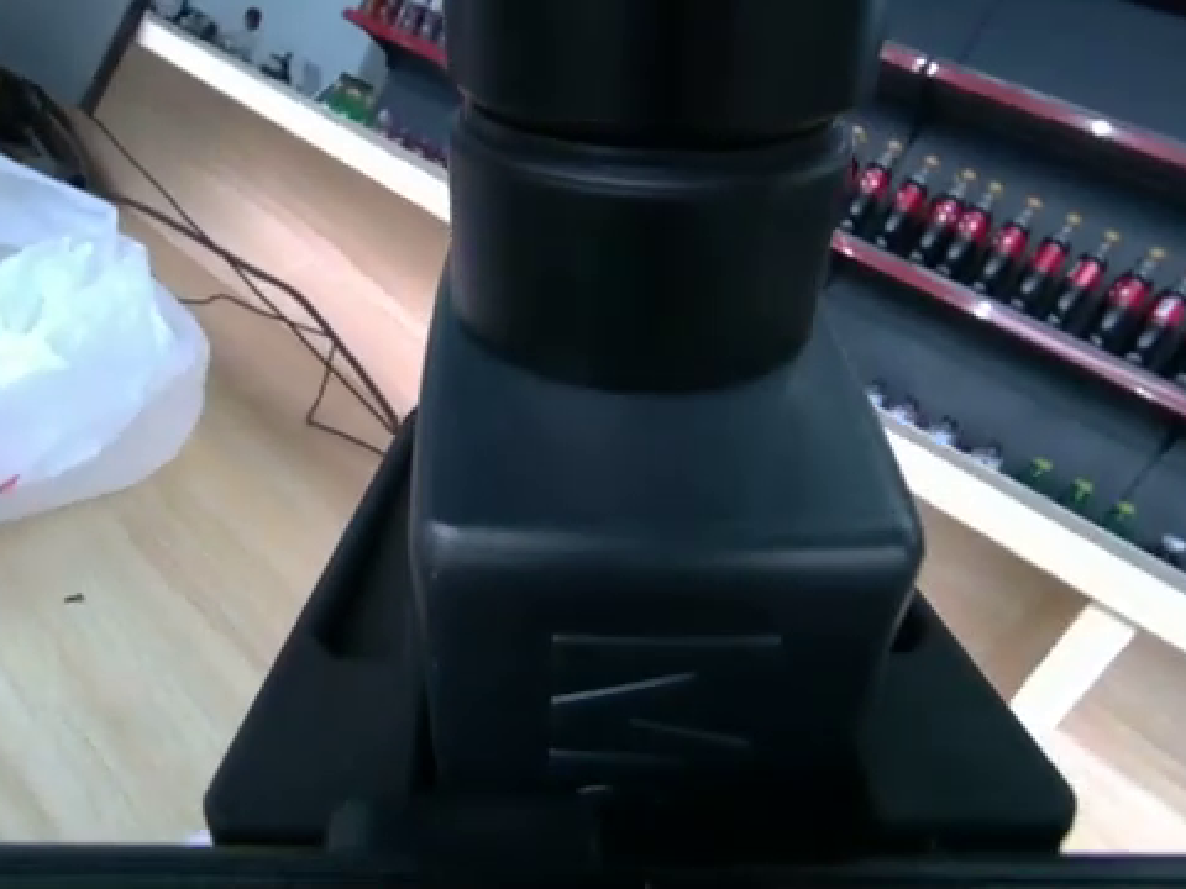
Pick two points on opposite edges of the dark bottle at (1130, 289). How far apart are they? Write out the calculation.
Physical size: about 19.5 cm
Endpoints: (1107, 350), (1146, 252)
Size in the image = sqrt((1146 - 1107)^2 + (350 - 252)^2) = 105 px
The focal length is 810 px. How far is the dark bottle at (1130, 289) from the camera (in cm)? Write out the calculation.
Depth = focal length * physical size / size in the image = 810 * 19.5 / 105 = 150.4 cm
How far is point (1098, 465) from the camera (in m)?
1.51
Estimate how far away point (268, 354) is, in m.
0.58
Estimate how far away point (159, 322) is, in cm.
33.8
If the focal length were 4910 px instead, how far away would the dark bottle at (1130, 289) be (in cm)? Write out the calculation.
Depth = focal length * physical size / size in the image = 4910 * 19.5 / 105 = 911.9 cm
